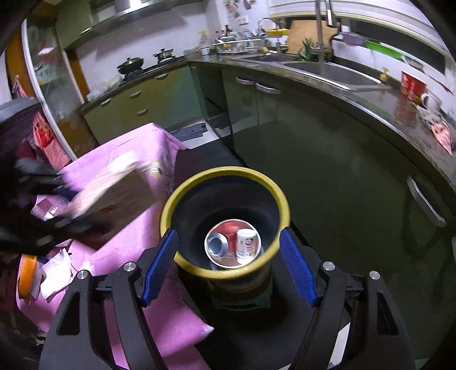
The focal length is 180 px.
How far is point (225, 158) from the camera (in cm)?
144.5
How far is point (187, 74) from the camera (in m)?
1.505
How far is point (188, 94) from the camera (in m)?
1.668
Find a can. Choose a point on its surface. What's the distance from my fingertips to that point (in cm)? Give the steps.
Where the fingertips would meet: at (226, 236), depth ≈ 12.9 cm
Can: at (246, 247), depth ≈ 39.2 cm
Forward = object depth - fingertip depth = 39.2 - 12.9 = 26.3 cm
Right of the fingertips ≈ 4.7 cm
Down from the fingertips ≈ 10.1 cm
Total distance = sqrt(forward^2 + right^2 + down^2) = sqrt(26.3^2 + 4.7^2 + 10.1^2) = 28.6 cm
